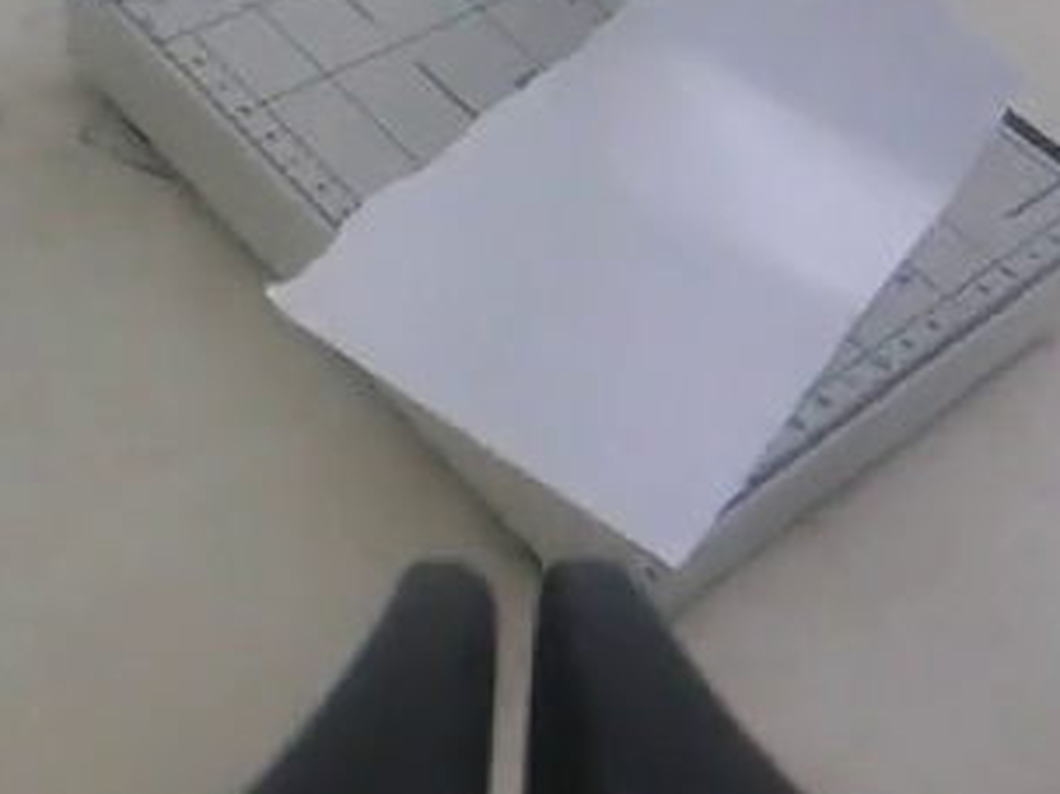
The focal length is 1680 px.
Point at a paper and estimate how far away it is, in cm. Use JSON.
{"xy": [617, 285], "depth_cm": 39.0}
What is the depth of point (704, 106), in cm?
43.7
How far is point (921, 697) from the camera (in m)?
0.376
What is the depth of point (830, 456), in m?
0.379
